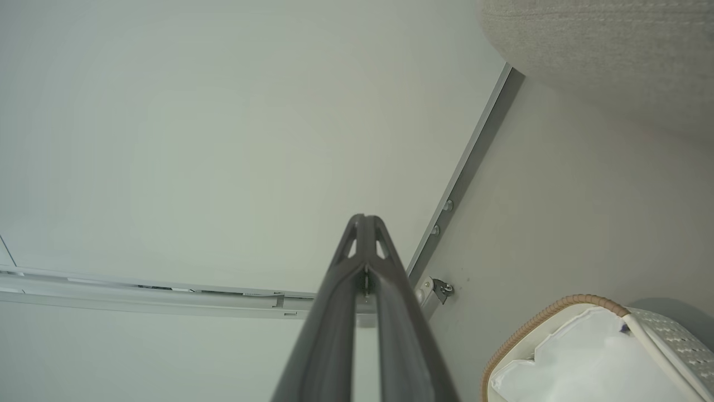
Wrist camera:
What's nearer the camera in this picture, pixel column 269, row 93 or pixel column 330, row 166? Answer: pixel column 269, row 93
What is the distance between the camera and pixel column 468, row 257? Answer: 750mm
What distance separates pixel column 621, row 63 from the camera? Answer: 179mm
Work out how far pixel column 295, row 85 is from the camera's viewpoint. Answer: 580mm
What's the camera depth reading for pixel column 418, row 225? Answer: 825mm
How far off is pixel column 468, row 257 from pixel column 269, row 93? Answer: 648mm
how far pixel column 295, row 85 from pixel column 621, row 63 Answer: 530mm
